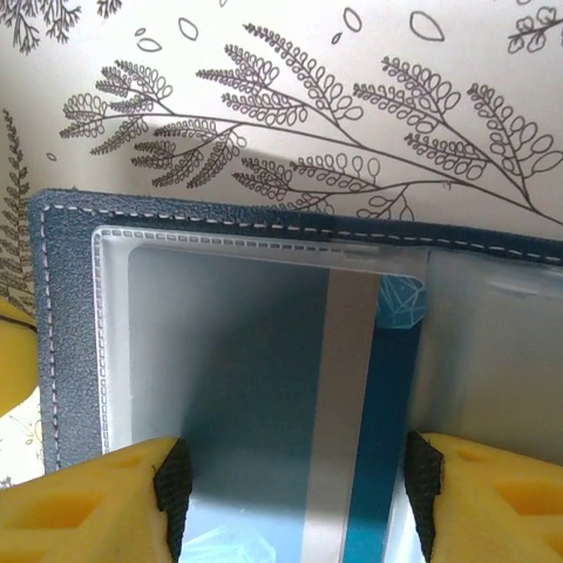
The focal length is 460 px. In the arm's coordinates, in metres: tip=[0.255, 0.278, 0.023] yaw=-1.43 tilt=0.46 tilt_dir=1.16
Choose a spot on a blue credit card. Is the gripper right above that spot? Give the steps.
Blue credit card: pixel (304, 377)
Where the gripper would land: (300, 455)
Gap right in the picture ≈ 0.003 m
Gap up in the picture ≈ 0.019 m
Picture right, in the arm's axes = (cos(yaw), sin(yaw)) = (cos(-1.43), sin(-1.43)) = (0.140, -0.990)
Picture up, in the arm's axes = (-sin(yaw), cos(yaw)) = (0.990, 0.140)
Move = gap right * picture right + gap up * picture up = 0.003 * (0.140, -0.990) + 0.019 * (0.990, 0.140) = (0.019, 0.000) m
Target = tip + move = (0.255, 0.278) + (0.019, 0.000) = (0.274, 0.278) m
Distance to move = sqrt(0.019^2 + 0.000^2) = 0.019 m
Lined up (within 0.02 m)? 0.019 < 0.02, so yes
